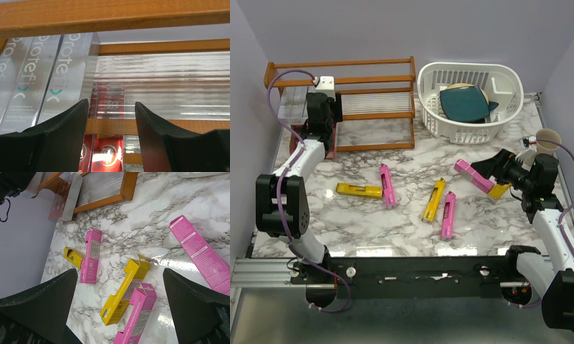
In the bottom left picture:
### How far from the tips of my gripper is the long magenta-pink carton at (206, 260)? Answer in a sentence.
The Euclidean distance from the gripper fingertips to the long magenta-pink carton at (206, 260) is 0.141 m.

